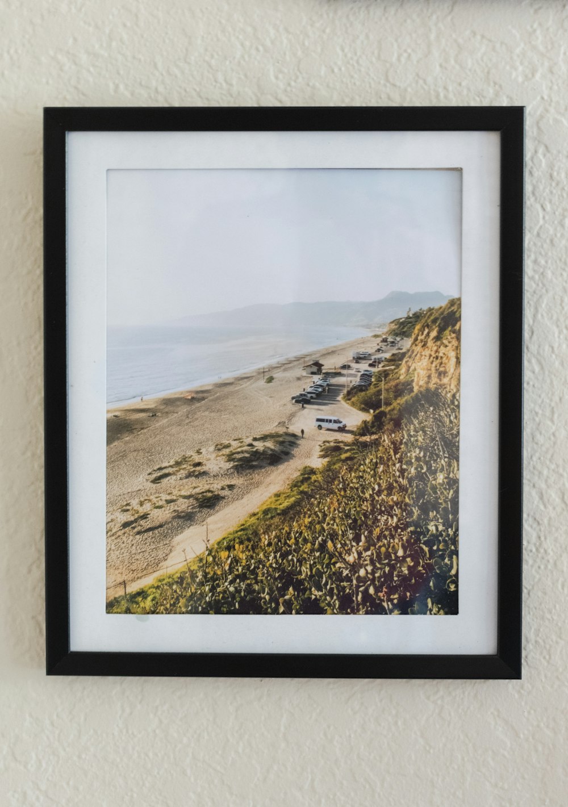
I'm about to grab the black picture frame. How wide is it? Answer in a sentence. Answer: From the image, the width of the black picture frame is estimated at 0.264 m.
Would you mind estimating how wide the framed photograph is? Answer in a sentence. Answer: Edge to edge, the framed photograph spans 0.266 m.
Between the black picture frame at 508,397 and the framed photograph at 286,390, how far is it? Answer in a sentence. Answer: The black picture frame at 508,397 lies at a distance from the framed photograph at 286,390 of about 0.124 m.
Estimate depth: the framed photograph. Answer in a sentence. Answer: The framed photograph sits 0.479 m from the camera.
